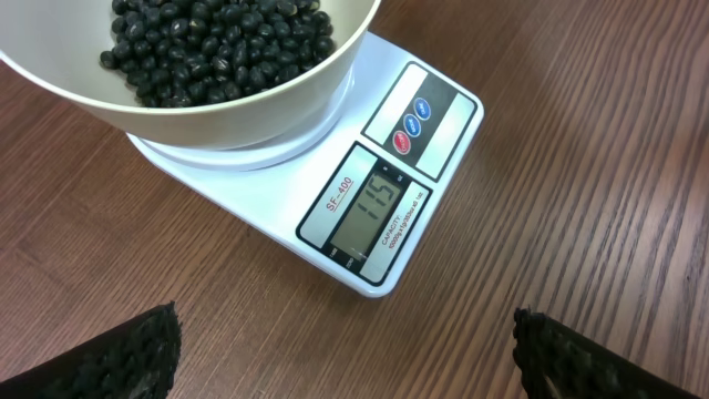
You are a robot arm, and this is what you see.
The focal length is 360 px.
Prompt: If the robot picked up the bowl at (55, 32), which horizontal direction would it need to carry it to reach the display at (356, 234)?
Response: right

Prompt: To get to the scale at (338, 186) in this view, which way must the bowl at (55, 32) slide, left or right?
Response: right

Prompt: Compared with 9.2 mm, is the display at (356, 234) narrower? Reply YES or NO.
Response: NO

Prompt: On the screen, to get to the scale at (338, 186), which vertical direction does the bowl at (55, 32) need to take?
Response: down

